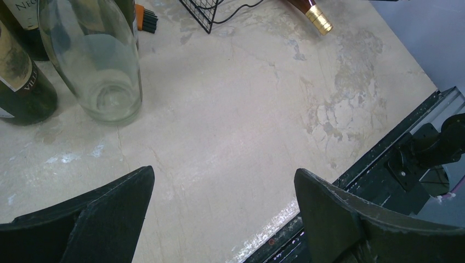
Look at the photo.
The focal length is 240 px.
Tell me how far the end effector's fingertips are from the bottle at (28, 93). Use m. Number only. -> 0.267
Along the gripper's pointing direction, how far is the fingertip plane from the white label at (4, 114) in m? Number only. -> 0.117
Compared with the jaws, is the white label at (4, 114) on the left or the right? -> left
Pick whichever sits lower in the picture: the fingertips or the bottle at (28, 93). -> the fingertips
